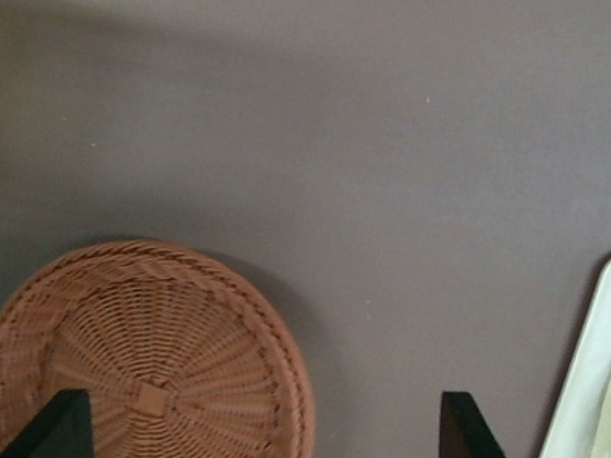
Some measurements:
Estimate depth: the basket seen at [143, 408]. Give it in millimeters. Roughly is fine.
543
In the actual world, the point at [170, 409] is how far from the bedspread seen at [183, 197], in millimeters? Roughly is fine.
no bedspread in this image
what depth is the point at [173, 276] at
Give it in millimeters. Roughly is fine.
519
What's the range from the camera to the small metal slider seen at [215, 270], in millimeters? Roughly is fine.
can't see any small metal slider
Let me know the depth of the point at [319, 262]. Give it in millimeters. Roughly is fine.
530
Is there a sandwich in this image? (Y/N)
N
